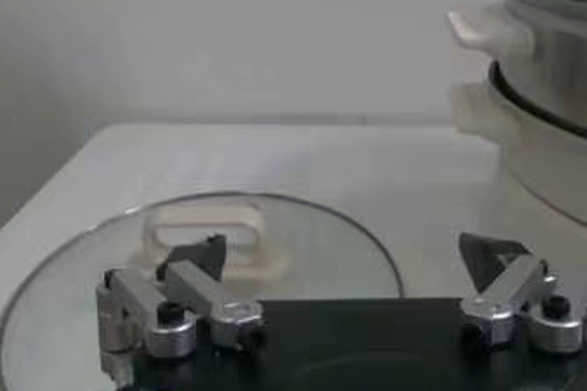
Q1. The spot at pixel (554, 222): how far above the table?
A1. Its height is 8.8 cm.

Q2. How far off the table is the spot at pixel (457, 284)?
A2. It's 0.0 cm up.

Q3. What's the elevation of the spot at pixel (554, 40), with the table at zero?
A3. Its height is 19.6 cm.

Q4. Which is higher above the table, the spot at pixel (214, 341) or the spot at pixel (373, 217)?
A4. It's the spot at pixel (214, 341).

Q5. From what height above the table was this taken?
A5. The camera is at 28.0 cm.

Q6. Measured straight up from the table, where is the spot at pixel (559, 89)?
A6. It's 16.9 cm up.

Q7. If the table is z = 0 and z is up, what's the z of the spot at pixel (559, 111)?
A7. Its height is 15.6 cm.

